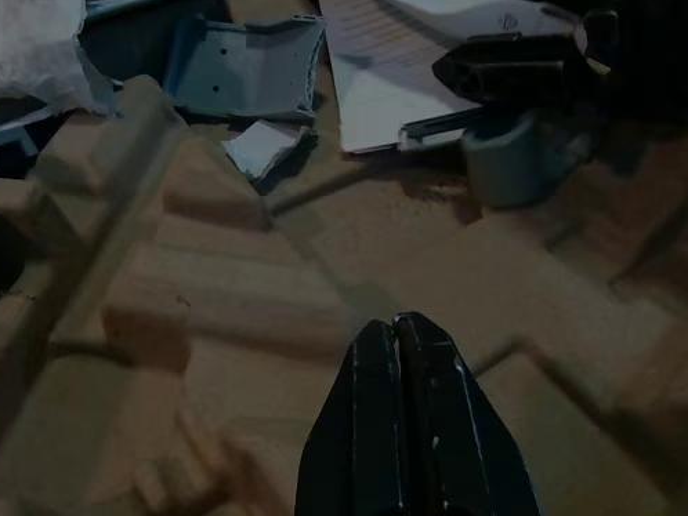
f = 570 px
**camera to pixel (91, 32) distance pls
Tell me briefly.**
9.1 in, roughly.

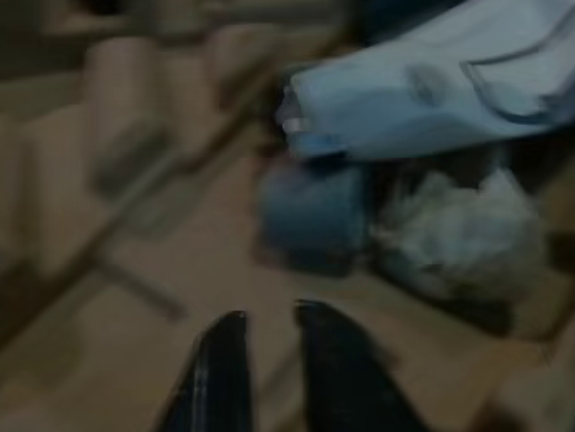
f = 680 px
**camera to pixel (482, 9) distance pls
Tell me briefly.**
9.6 in, roughly.

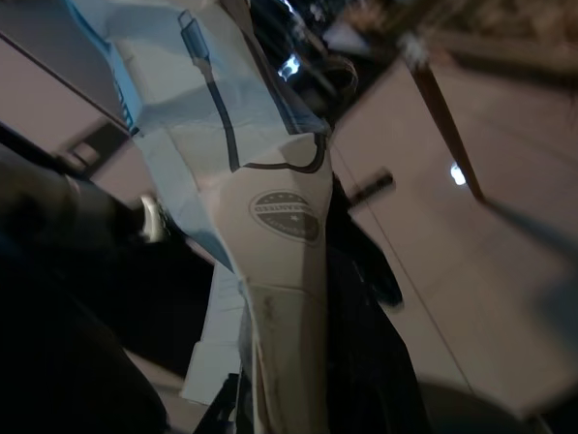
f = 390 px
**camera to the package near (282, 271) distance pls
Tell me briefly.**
2.6 in, roughly.

